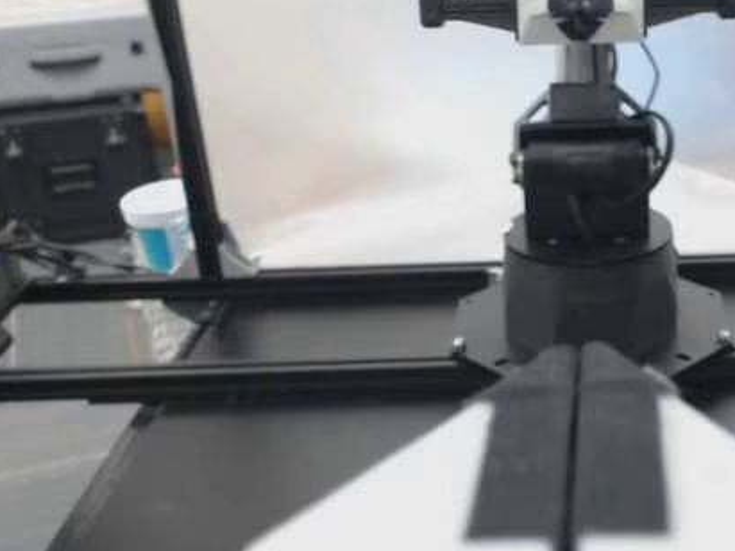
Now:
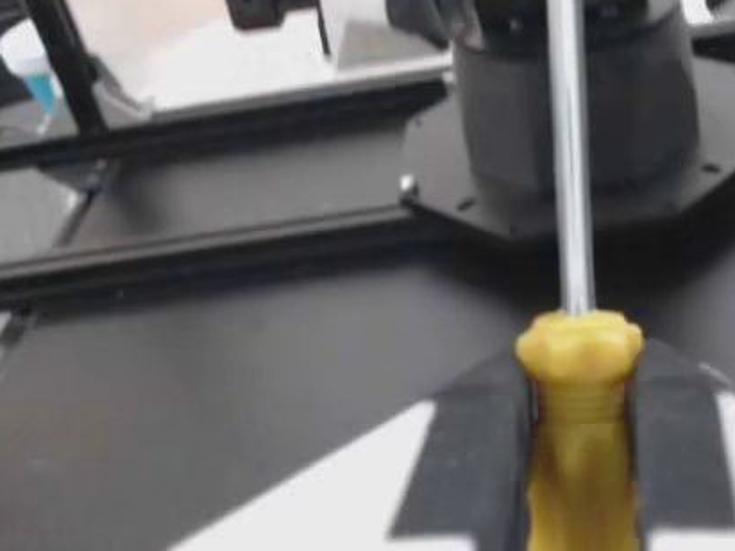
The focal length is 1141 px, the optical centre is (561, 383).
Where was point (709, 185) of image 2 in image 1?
[680, 367]
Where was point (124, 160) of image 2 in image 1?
[232, 302]
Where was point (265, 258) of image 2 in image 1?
[343, 385]
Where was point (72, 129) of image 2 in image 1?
[195, 274]
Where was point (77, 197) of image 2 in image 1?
[193, 326]
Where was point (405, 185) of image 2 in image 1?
[456, 343]
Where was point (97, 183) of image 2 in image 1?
[209, 317]
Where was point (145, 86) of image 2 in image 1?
[256, 250]
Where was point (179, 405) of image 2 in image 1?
[276, 478]
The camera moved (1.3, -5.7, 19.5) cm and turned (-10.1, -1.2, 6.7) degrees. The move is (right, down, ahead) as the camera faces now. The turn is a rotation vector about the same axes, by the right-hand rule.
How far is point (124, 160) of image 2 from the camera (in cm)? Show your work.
Same point in image 1: (232, 302)
Lens distortion: small
With the camera's turn undone = (232, 302) rotated by (10.1, 1.2, -6.7) degrees = (230, 136)
Disparity in x = 230 − 124 = 106 px
Pixels from centre = 230 − 561 = -331 px
Depth = (focal length × move right − pixels from centre × move ahead) ÷ disparity = (1141 × 1.3 − (-331) × 19.5) ÷ 106 = (1483.3 − (-6454.5)) ÷ 106 = 7937.8 ÷ 106 = 74.9 cm
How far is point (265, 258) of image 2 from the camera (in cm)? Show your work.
Same point in image 1: (343, 385)
Lens distortion: small
With the camera's turn undone = (343, 385) rotated by (10.1, 1.2, -6.7) degrees = (355, 207)
Disparity in x = 355 − 265 = 90 px
Pixels from centre = 355 − 561 = -206 px
Depth = (focal length × move right − pixels from centre × move ahead) ÷ disparity = (1141 × 1.3 − (-206) × 19.5) ÷ 90 = (1483.3 − (-4017)) ÷ 90 = 5500.3 ÷ 90 = 61.1 cm
